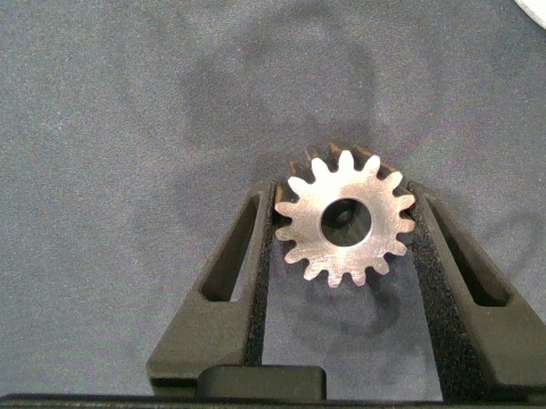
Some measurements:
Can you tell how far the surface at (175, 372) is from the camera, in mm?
66 mm
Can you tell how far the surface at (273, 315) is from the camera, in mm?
143 mm
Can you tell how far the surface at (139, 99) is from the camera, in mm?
119 mm
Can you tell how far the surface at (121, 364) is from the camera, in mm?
147 mm
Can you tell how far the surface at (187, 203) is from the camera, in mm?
129 mm
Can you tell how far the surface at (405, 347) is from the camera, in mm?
149 mm
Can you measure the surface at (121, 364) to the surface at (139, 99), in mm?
100 mm
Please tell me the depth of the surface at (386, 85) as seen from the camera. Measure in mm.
118 mm
